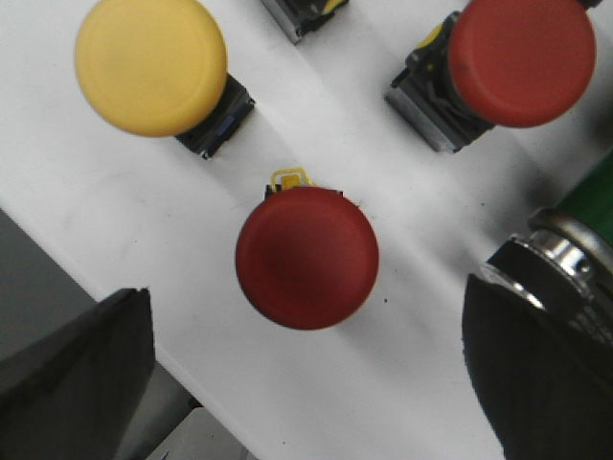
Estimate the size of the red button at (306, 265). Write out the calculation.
Real span ≈ 3.7 cm
Edges: (306, 187), (306, 329)
Span in the image = 329 - 187 = 142 px
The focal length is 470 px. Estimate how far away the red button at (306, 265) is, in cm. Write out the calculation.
Distance = focal length × real span / span in the image = 470 × 3.7 / 142 = 12.2 cm
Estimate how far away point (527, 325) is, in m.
0.09
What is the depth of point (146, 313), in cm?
10.1
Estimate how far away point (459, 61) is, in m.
0.12
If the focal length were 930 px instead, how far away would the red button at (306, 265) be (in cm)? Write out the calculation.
Distance = focal length × real span / span in the image = 930 × 3.7 / 142 = 24.2 cm
